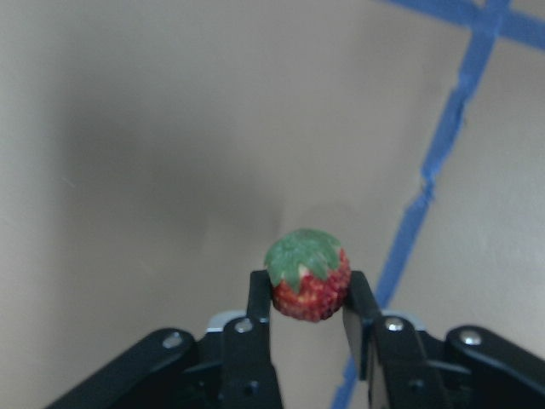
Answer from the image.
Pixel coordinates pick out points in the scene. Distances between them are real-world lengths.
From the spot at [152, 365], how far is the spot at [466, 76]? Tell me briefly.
Roughly 14.8 cm.

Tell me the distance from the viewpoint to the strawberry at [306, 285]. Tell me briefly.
Maybe 13.7 cm.

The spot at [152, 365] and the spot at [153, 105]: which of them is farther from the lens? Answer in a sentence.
I'd go with the spot at [153, 105].

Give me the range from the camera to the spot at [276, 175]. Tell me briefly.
Approximately 16.7 cm.

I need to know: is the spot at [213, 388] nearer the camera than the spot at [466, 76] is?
Yes.

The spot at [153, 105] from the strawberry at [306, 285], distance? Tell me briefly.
Best guess: 9.1 cm.

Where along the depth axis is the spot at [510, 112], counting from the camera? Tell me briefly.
Estimated at 16.1 cm.

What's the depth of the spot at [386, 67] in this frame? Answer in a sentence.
It's roughly 15.3 cm from the lens.

